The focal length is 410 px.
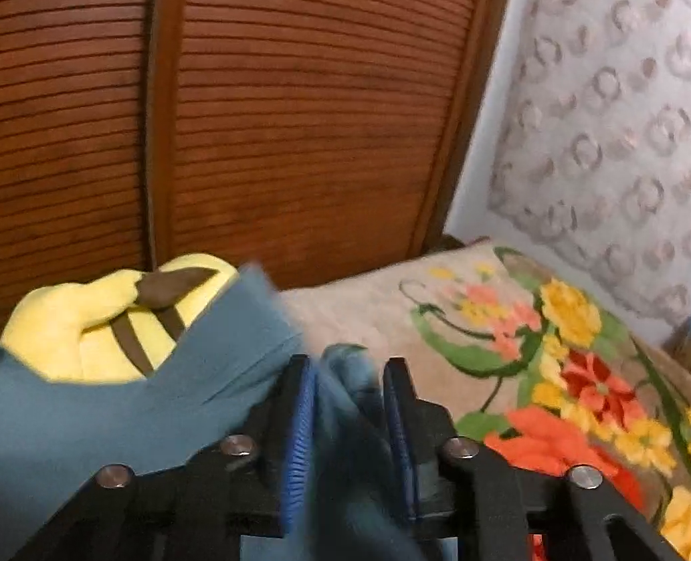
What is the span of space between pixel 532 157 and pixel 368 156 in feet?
4.07

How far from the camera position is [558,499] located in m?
0.07

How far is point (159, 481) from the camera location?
0.07 m

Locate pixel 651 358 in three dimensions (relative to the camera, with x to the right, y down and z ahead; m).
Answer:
(0.827, 0.221, 0.880)

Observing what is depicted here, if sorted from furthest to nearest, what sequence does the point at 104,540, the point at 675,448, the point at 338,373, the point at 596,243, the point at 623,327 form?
1. the point at 596,243
2. the point at 623,327
3. the point at 675,448
4. the point at 338,373
5. the point at 104,540

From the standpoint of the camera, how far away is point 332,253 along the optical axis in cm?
95.3

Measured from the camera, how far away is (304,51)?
61.3 centimetres

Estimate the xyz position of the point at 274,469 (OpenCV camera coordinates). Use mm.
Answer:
(-14, 38, 76)

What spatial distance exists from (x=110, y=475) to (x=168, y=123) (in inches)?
23.05

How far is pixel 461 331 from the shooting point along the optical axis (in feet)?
2.71

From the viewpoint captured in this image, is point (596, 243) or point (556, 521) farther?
point (596, 243)

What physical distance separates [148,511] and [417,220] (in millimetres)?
1079

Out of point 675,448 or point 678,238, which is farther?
point 678,238

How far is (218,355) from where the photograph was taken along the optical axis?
0.504ft

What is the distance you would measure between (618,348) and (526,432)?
1.512 feet

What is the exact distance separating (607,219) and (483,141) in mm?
737

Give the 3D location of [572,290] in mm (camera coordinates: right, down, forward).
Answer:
(645, 34, 1049)

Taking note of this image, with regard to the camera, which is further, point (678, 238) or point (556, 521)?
point (678, 238)

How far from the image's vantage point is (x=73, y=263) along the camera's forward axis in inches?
23.28

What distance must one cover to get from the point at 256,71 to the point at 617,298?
1.72m

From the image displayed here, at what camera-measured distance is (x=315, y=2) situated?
22.34 inches

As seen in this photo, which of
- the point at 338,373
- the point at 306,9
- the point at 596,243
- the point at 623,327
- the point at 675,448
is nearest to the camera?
the point at 338,373

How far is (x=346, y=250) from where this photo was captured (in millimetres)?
978
